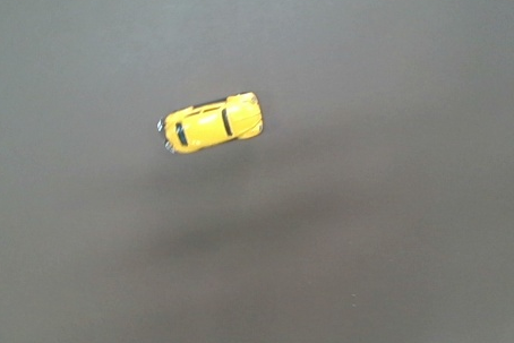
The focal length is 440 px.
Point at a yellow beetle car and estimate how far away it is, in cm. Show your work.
Pixel: (198, 127)
Edges: (164, 135), (260, 112)
Size in the image = sqrt((260 - 164)^2 + (135 - 112)^2) = 99 px
Real size ≈ 11.0 cm
Depth = focal length * real size / size in the image = 440 * 11.0 / 99 = 48.9 cm
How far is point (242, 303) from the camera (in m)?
0.57
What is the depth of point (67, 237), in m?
0.53
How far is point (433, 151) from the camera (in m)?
0.52
